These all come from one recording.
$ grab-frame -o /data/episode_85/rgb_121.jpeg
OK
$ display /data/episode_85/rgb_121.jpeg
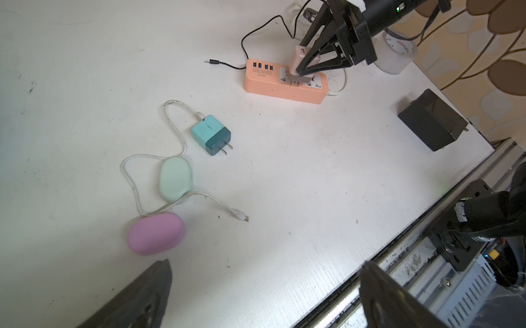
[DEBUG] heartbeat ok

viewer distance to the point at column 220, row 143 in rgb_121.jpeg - 0.289 meters.
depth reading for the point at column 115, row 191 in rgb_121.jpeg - 0.256 meters.
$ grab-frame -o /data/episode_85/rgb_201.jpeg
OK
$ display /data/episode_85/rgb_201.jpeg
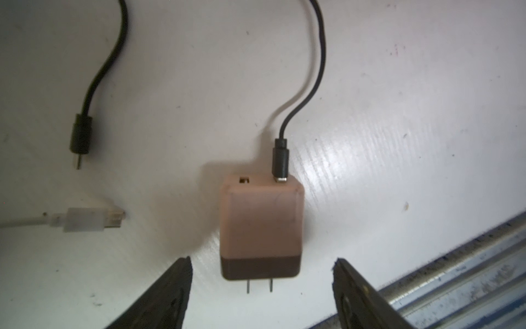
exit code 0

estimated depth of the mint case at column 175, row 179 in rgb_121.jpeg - 0.258 meters.
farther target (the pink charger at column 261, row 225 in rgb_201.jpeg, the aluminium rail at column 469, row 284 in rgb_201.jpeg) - The aluminium rail.
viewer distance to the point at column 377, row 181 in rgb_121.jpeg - 0.342 meters.
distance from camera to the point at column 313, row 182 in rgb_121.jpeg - 0.316 meters.
